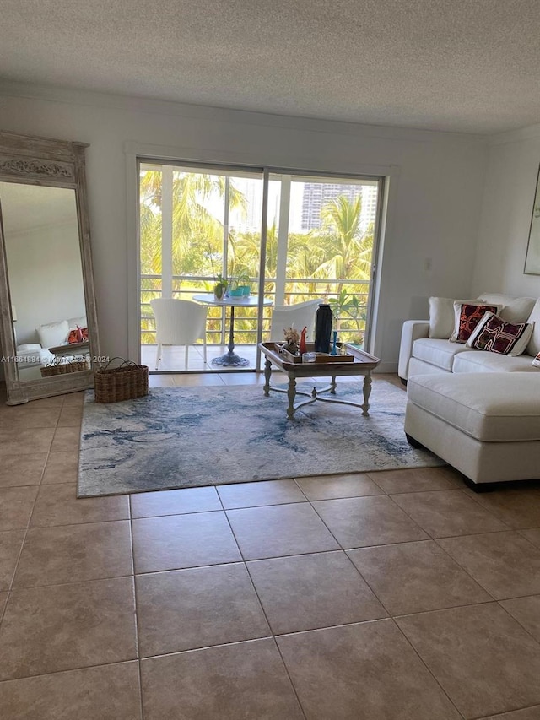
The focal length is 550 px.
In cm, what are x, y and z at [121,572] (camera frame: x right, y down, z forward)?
(-58, 84, 214)

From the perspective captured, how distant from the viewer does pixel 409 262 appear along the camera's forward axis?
5.59 metres

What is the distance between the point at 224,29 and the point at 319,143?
2.24 metres

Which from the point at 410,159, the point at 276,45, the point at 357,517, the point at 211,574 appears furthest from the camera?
the point at 410,159

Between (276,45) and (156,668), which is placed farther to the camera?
(276,45)

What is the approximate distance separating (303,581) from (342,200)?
415 cm

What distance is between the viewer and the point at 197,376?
5.27m

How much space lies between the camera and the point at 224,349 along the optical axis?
19.9 feet

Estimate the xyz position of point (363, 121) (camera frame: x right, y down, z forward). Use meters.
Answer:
(0.86, -2.20, 5.02)

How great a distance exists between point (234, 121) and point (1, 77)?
1877mm

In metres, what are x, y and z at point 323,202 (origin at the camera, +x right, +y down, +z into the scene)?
(0.53, -1.56, 5.39)

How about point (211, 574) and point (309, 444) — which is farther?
point (309, 444)

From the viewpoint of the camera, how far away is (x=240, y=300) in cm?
557

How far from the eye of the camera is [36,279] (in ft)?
14.1

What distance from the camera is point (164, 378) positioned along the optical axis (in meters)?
5.14

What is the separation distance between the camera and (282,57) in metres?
3.40

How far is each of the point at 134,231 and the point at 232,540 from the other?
327 centimetres

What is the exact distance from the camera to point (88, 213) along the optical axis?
4.61 m

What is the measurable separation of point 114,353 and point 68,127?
1.94m

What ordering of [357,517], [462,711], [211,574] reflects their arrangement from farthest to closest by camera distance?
1. [357,517]
2. [211,574]
3. [462,711]

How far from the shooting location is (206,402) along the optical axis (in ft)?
14.4

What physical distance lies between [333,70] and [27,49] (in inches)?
77.4

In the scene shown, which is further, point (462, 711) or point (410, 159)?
point (410, 159)
